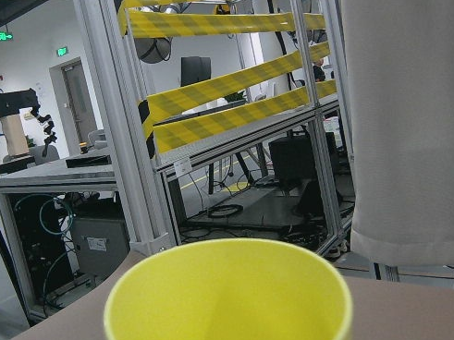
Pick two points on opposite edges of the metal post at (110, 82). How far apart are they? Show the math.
Actual size: about 4.4 cm
Edges: (94, 87), (134, 77)
Size in pixels = sqrt((134 - 94)^2 + (87 - 77)^2) = 41 px
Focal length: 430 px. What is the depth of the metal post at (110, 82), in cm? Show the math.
Distance = focal length * actual size / size in pixels = 430 * 4.4 / 41 = 46.1 cm
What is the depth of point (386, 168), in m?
0.880
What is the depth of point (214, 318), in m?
0.168
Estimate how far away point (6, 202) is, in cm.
212.8
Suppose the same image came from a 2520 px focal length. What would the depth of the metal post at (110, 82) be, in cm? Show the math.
Distance = focal length * actual size / size in pixels = 2520 * 4.4 / 41 = 270.4 cm
